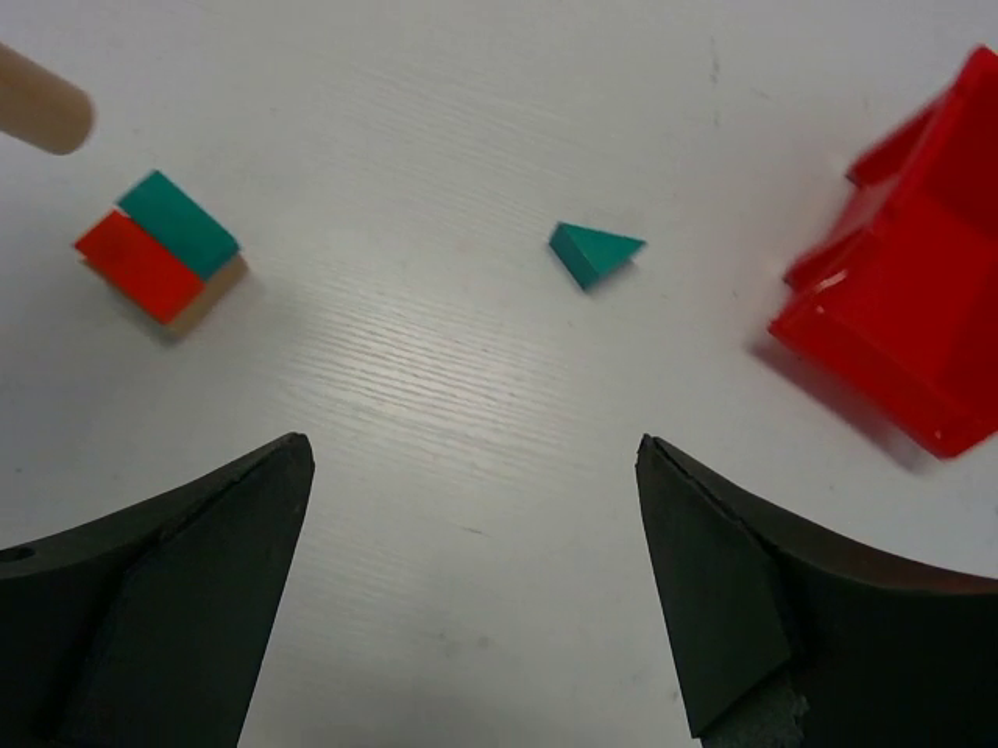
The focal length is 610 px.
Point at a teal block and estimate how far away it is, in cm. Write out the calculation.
Position in the image: (153, 203)
Opposite edges: (136, 187), (223, 263)
Span in the image = sqrt((223 - 136)^2 + (263 - 187)^2) = 116 px
Physical span ≈ 5.3 cm
Depth = focal length * physical span / span in the image = 610 * 5.3 / 116 = 27.9 cm
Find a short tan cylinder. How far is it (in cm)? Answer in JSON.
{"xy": [47, 112], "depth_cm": 18.9}
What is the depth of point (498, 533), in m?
0.305
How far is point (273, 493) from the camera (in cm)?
12.8
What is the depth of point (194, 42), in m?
0.334
